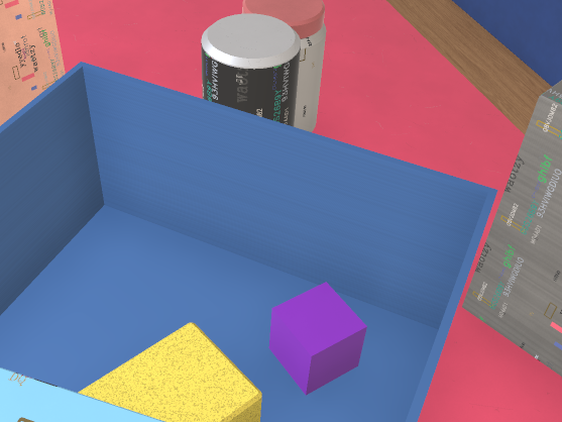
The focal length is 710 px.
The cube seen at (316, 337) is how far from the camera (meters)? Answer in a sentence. From the lens, the cube seen at (316, 337) is about 0.395 metres away.
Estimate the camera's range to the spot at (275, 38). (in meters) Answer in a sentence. The spot at (275, 38) appears at a camera distance of 0.470 metres.
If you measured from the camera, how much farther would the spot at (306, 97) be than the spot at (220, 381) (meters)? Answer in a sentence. The offset in depth of the spot at (306, 97) relative to the spot at (220, 381) is 0.182 metres.
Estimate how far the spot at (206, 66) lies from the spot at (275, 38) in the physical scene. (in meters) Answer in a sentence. In the real scene, the spot at (275, 38) and the spot at (206, 66) are separated by 0.049 metres, point to point.
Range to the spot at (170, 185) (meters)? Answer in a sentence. Measured from the camera, the spot at (170, 185) is 0.474 metres away.
